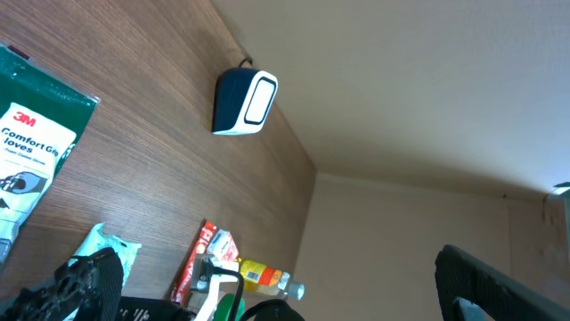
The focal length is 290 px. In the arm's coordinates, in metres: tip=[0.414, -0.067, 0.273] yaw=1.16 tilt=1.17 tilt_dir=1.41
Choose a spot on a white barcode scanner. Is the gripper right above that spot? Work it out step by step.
White barcode scanner: at (246, 86)
Going straight down, the gripper lands: left of the image
Gap right in the image ~ 0.336 m
Gap up in the image ~ 0.066 m
Image right, in the arm's axes = (cos(yaw), sin(yaw)) = (cos(1.16), sin(1.16)) = (0.399, 0.917)
Image up, in the arm's axes = (-sin(yaw), cos(yaw)) = (-0.917, 0.399)
Move = gap right * image right + gap up * image up = 0.336 * (0.399, 0.917) + 0.066 * (-0.917, 0.399) = (0.074, 0.334) m
New position = tip + move = (0.414, -0.067) + (0.074, 0.334) = (0.488, 0.267) m
Length of the move = sqrt(0.074**2 + 0.334**2) = 0.342 m
Lined up (within 0.02 m)? 0.342 >= 0.02, so no
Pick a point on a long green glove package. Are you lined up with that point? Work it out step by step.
Long green glove package: at (46, 111)
Going straight down, the gripper lands: left of the image
Gap right in the image ~ 0.078 m
Gap up in the image ~ 0.037 m
Image right, in the arm's axes = (cos(yaw), sin(yaw)) = (cos(1.16), sin(1.16)) = (0.399, 0.917)
Image up, in the arm's axes = (-sin(yaw), cos(yaw)) = (-0.917, 0.399)
Move = gap right * image right + gap up * image up = 0.078 * (0.399, 0.917) + 0.037 * (-0.917, 0.399) = (-0.003, 0.086) m
New position = tip + move = (0.414, -0.067) + (-0.003, 0.086) = (0.411, 0.019) m
Length of the move = sqrt((-0.003)**2 + 0.086**2) = 0.086 m
Lined up (within 0.02 m)? 0.086 >= 0.02, so no
